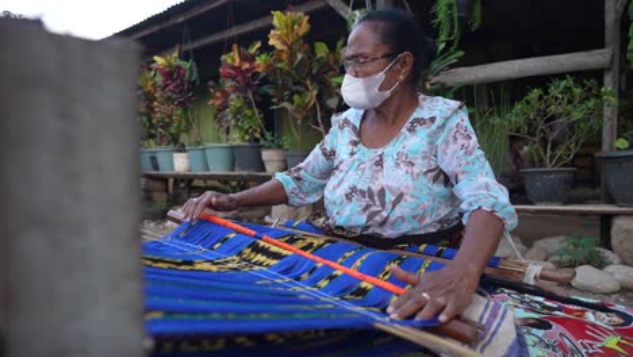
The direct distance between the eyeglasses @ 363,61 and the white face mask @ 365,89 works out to 0.08 m.
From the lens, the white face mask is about 1.85 m away.
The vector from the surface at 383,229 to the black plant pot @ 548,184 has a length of 1.83 m.
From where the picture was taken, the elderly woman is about 1.72 m away.
